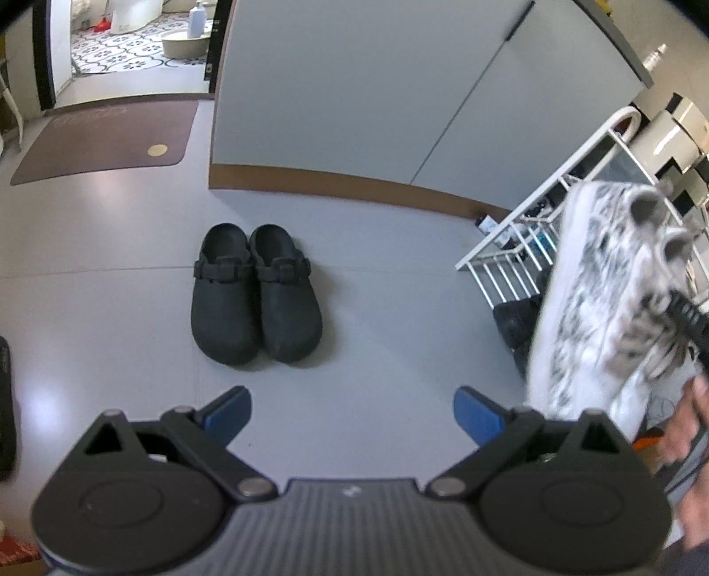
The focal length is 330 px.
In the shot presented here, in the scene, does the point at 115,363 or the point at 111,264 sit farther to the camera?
the point at 111,264

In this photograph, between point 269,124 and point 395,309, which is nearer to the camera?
point 269,124

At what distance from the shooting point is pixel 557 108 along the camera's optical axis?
592mm

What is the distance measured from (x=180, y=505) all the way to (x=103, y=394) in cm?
56.3

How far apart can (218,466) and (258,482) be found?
12 mm

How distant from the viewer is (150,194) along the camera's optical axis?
64.2cm

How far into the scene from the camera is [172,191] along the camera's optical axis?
666 mm

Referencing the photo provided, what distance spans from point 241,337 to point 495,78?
2.433ft

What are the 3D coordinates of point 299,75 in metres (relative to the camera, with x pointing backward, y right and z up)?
(-0.486, -0.098, 0.443)

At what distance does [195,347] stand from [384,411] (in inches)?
14.72

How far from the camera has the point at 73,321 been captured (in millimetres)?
462

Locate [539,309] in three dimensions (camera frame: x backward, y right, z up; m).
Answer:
(-0.729, 0.468, 0.009)

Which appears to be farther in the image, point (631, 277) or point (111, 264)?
point (111, 264)

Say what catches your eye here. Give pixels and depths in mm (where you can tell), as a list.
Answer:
- grey cabinet (355,102): 567 mm
- black slide sandal (5,399)
- brown mat (107,138): 665 mm
- white wire shoe rack (523,262)

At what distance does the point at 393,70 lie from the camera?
0.505 m

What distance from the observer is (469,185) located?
0.848 meters

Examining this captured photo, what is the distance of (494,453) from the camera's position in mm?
74

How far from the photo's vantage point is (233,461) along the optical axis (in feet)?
0.234
